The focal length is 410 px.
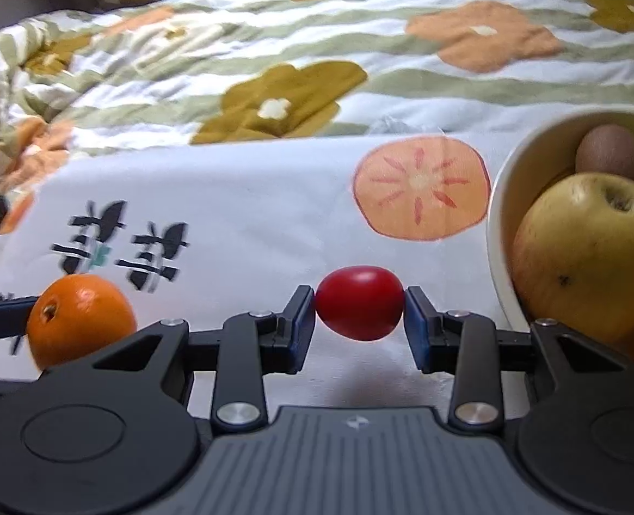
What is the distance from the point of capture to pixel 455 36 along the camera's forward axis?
2.040ft

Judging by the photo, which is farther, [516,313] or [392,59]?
[392,59]

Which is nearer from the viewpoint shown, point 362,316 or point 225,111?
point 362,316

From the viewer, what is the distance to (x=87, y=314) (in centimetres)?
14.9

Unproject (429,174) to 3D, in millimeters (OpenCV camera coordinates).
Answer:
(68, -50, 235)

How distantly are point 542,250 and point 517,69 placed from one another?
569 millimetres

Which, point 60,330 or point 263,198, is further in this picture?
point 263,198

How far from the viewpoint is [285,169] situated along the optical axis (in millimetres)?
264

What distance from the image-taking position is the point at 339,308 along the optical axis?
134 mm

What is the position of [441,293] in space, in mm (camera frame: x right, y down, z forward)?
(61, 18, 193)

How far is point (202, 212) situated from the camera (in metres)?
0.26

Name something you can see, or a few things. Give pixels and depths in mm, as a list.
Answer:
- flowered quilt (323, 45): 682 mm
- cream bowl (500, 214): 169 mm
- small red tomato (359, 304): 132 mm
- yellow apple (592, 252): 121 mm

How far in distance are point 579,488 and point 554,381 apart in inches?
1.10

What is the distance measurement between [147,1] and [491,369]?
66.71 inches

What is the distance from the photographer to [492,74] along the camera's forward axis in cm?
55.5

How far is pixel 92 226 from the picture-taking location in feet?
0.91

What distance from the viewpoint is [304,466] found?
51 mm

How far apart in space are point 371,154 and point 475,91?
39.3 centimetres
